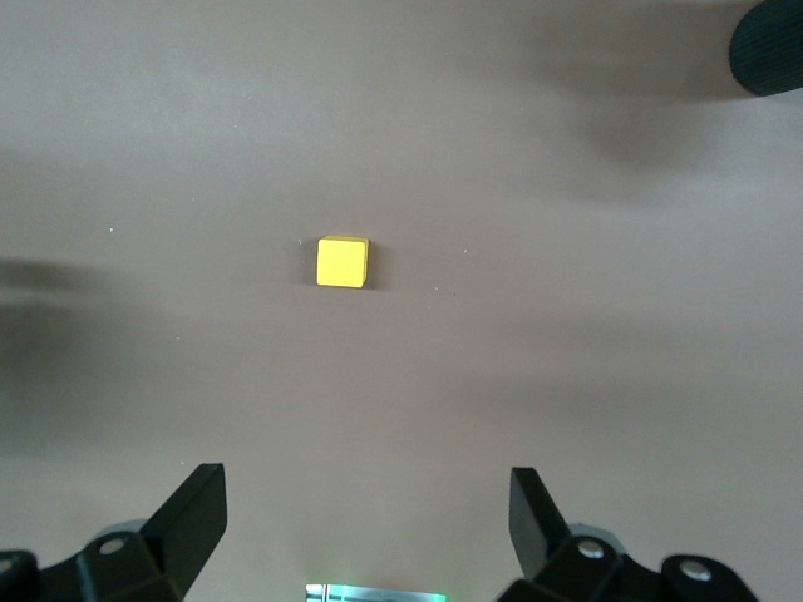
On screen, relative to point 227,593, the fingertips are higher.
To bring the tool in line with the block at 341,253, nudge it left.
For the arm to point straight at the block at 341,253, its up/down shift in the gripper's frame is 7.0 cm up.
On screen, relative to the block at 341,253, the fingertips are lower.
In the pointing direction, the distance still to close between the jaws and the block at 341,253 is 36.4 cm.
